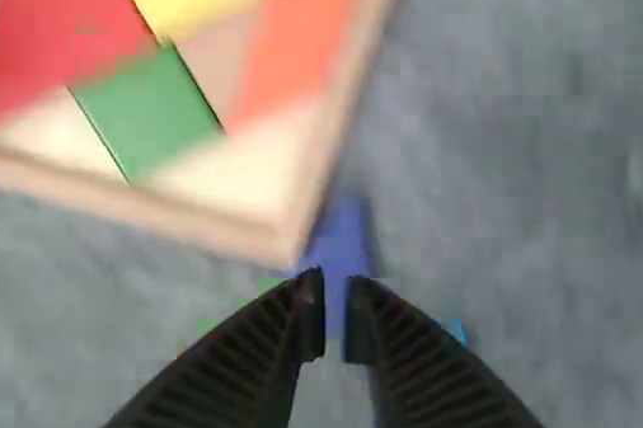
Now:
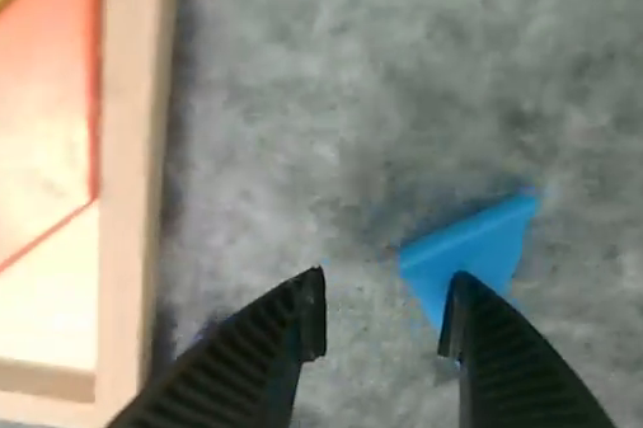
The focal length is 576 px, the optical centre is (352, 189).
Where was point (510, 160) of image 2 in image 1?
[567, 93]
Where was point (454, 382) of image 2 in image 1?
[512, 253]
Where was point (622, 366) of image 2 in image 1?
[622, 248]
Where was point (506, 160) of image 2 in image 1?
[565, 93]
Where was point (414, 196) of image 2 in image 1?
[506, 111]
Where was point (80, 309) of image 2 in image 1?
[276, 166]
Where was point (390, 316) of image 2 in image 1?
[477, 198]
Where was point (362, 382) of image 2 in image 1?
[450, 249]
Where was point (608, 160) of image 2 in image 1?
[623, 99]
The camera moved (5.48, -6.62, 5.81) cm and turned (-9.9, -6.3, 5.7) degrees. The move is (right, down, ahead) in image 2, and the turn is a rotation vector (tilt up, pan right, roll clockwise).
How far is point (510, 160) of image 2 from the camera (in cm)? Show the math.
In image 1: (567, 93)
Lens distortion: small
With the camera's turn undone = (567, 93) rotated by (9.9, 6.3, -5.7) degrees = (639, -48)
Parallax in y = -48 - 160 = -208 px
Pixels from centre = -48 - 189 = -237 px
Depth = (focal length × move down - pixels from centre × move ahead) / parallax = (576 × (-6.62) - (-237) × 5.81) / (-208) = (-3813.12 - (-1376.97)) / (-208) = -2436.15 / (-208) = 11.7 cm
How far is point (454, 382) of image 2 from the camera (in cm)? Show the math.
In image 1: (512, 253)
Lens distortion: small
With the camera's turn undone = (512, 253) rotated by (9.9, 6.3, -5.7) degrees = (583, 134)
Parallax in y = 134 - 382 = -248 px
Pixels from centre = 134 - 189 = -55 px
Depth = (focal length × move down - pixels from centre × move ahead) / parallax = (576 × (-6.62) - (-55) × 5.81) / (-248) = (-3813.12 - (-319.55)) / (-248) = -3493.57 / (-248) = 14.1 cm
